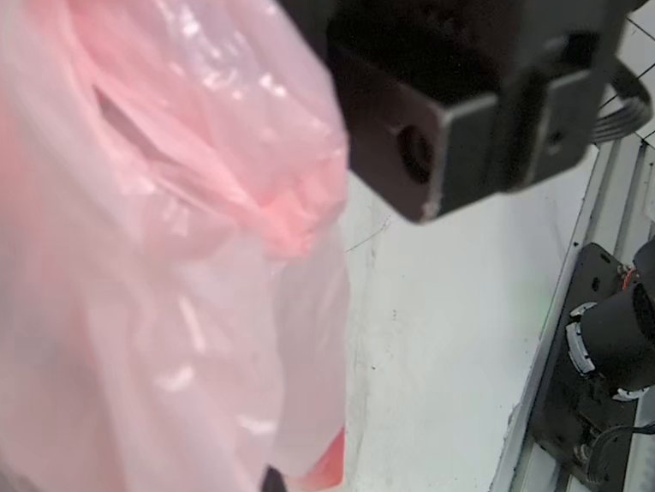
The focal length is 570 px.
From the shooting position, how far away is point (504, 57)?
0.072 meters

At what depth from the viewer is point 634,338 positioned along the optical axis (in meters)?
0.440

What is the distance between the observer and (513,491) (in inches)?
16.48

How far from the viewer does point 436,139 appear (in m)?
0.073

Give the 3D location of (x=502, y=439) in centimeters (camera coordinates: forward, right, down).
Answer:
(43.1, 11.2, 11.8)

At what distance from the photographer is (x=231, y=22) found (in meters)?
0.052

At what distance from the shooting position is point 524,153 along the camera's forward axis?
82 millimetres

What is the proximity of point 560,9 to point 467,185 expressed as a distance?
2.3 cm

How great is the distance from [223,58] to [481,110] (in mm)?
35

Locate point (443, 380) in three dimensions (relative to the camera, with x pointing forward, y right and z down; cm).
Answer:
(42.8, 7.6, 8.3)

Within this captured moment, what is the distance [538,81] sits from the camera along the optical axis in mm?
75

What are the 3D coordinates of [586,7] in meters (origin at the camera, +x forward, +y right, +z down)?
(0.073, 0.031, -0.027)

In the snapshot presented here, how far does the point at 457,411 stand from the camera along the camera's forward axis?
42.3 cm

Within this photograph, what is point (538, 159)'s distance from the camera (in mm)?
82
